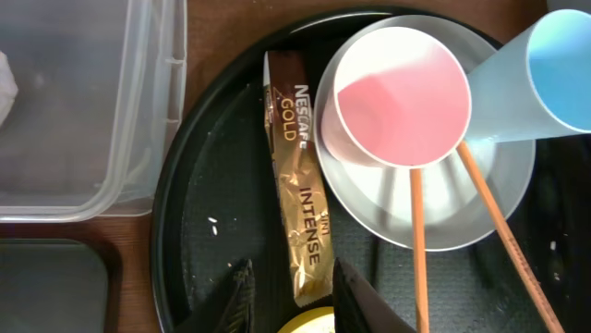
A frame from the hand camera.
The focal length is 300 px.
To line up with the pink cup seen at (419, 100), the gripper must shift right.
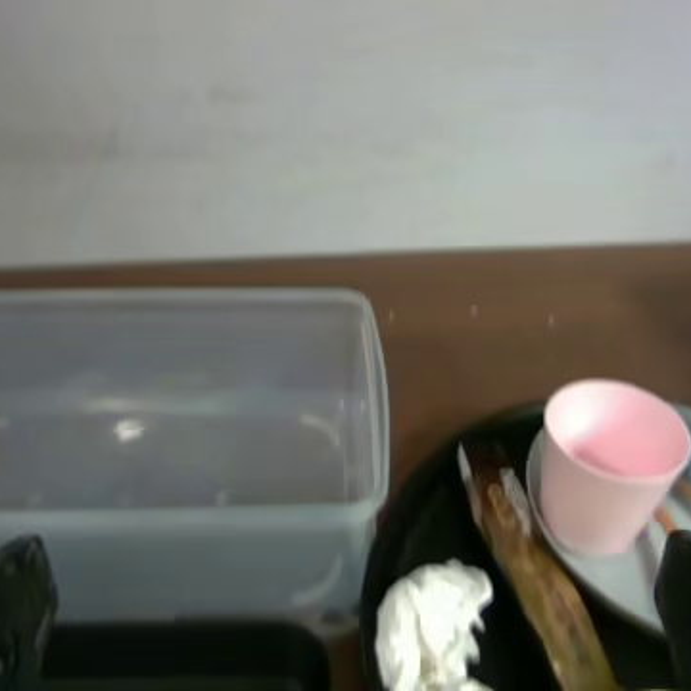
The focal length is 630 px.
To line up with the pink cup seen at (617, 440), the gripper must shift right.
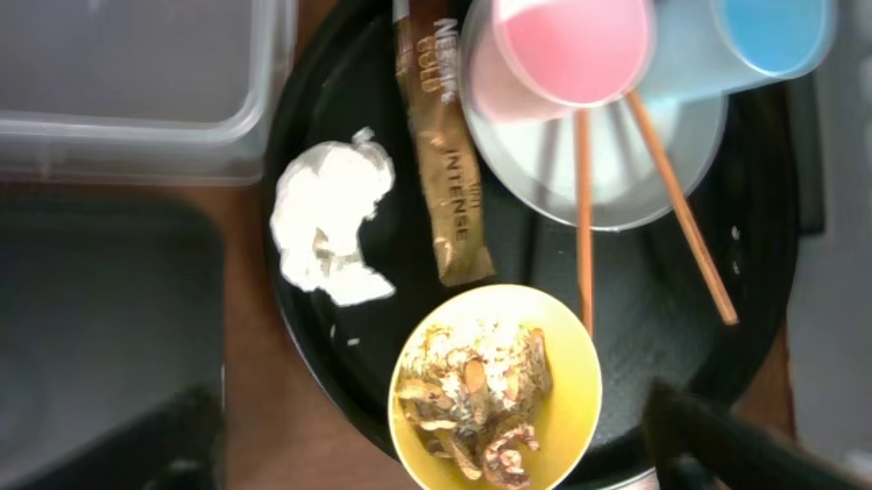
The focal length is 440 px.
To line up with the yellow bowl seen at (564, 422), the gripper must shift right.
